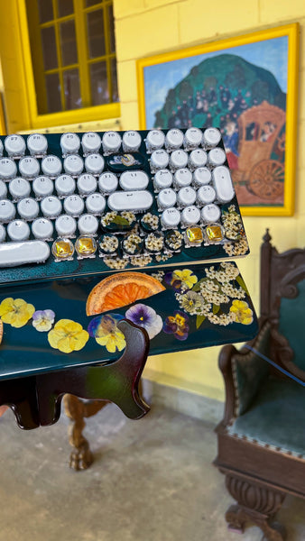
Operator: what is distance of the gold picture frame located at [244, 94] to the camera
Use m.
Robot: 2.22 m
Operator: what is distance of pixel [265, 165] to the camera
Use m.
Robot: 2.25 m
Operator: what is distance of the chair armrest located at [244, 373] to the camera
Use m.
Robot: 2.01 m
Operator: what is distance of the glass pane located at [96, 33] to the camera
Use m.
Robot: 2.83 m
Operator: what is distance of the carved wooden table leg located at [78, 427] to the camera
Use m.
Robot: 2.42 m
